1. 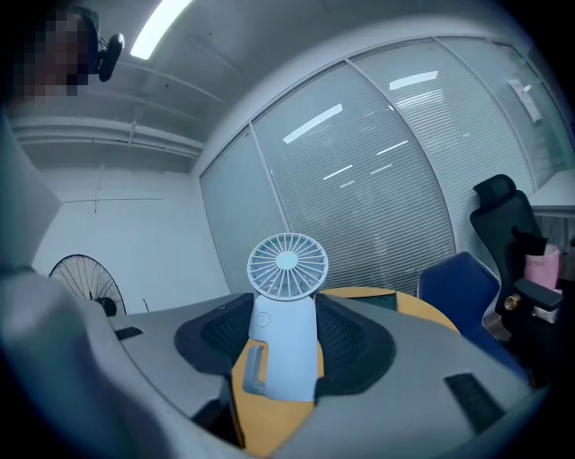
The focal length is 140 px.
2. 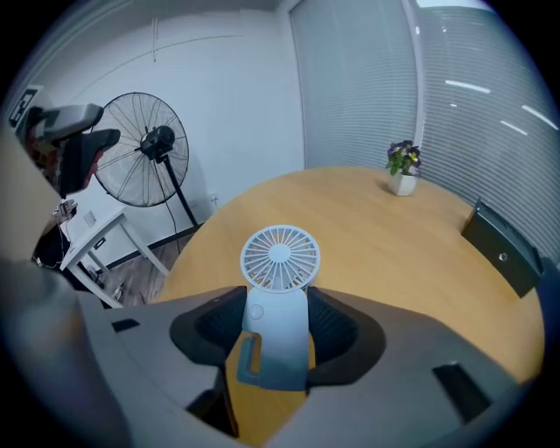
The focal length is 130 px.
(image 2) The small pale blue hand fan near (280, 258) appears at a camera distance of 109 millimeters.
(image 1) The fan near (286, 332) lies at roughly 85 millimeters from the camera.
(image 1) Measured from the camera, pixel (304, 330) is 86 millimeters away.
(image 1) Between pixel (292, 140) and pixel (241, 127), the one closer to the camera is pixel (292, 140).
